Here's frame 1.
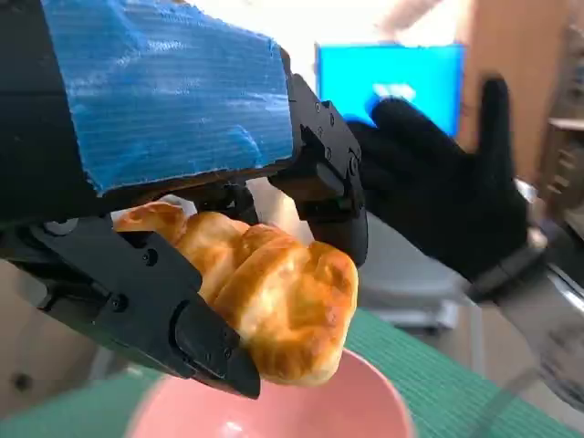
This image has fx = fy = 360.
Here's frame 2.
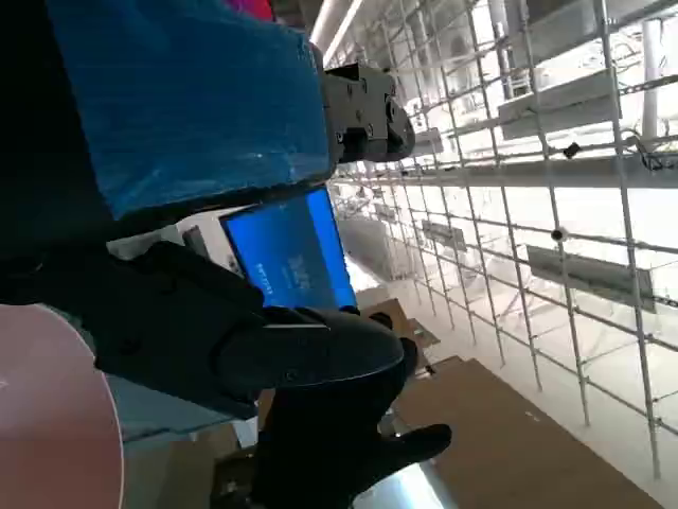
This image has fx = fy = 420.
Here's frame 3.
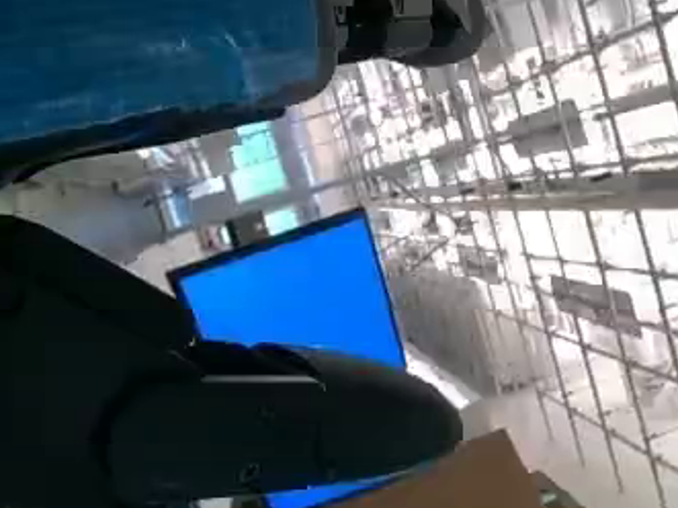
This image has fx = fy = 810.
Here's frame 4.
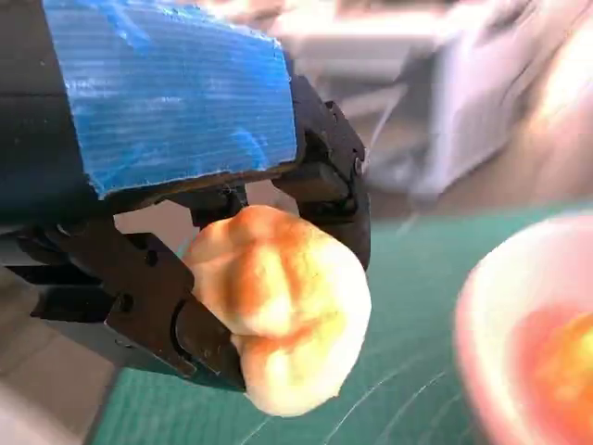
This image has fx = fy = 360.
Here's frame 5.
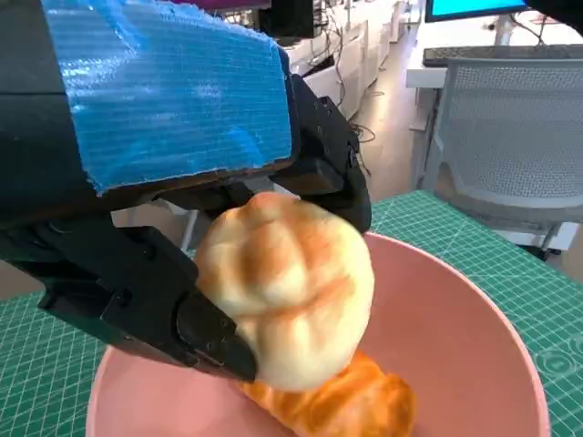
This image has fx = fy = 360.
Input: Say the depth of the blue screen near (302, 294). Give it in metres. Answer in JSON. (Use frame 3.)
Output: {"value_m": 1.43}
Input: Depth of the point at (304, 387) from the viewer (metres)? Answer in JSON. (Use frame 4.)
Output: {"value_m": 0.10}
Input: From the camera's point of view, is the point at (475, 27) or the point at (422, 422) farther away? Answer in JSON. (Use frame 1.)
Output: {"value": "point at (475, 27)"}
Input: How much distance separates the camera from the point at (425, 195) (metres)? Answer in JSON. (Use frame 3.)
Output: {"value_m": 6.22}
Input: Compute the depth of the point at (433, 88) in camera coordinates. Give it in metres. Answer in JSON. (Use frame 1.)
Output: {"value_m": 1.29}
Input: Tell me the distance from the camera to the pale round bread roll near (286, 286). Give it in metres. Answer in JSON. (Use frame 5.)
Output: {"value_m": 0.12}
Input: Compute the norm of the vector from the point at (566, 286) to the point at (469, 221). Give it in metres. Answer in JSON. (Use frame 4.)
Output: {"value_m": 0.16}
